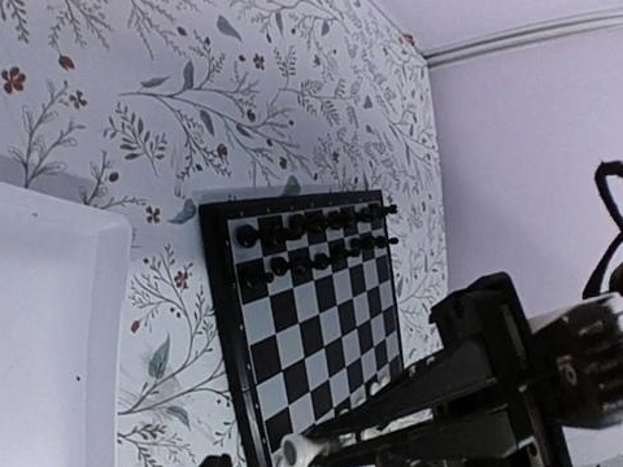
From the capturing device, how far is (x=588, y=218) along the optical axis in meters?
0.67

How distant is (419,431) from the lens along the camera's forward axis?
0.523ft

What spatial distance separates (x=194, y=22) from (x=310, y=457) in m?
0.33

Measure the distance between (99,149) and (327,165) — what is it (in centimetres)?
26.5

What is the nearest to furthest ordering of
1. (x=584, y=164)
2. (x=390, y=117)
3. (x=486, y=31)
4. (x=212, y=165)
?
1. (x=212, y=165)
2. (x=390, y=117)
3. (x=584, y=164)
4. (x=486, y=31)

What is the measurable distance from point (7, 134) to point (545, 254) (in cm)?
77.4

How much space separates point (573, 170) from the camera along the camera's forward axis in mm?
693

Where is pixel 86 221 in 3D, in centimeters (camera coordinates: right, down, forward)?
(-12.6, -0.8, 22.6)

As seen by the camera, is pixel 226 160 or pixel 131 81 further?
pixel 226 160

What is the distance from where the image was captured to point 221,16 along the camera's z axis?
14.07 inches

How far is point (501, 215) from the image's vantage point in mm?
761

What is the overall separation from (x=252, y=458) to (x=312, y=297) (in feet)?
0.50

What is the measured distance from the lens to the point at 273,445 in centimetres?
33.2

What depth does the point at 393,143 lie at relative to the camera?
0.63 metres

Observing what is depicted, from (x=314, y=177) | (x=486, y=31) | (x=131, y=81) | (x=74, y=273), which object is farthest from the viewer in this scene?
(x=486, y=31)

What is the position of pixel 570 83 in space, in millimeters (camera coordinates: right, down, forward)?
(486, -285, 705)

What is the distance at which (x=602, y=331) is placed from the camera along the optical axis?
0.326 ft

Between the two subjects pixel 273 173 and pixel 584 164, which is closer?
pixel 273 173

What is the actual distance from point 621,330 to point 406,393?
8.9 cm

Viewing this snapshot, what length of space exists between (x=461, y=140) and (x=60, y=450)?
81.8cm

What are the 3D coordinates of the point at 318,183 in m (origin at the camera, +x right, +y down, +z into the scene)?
(0.007, -0.051, 0.454)

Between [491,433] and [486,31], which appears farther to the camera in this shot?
[486,31]

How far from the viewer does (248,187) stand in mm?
368
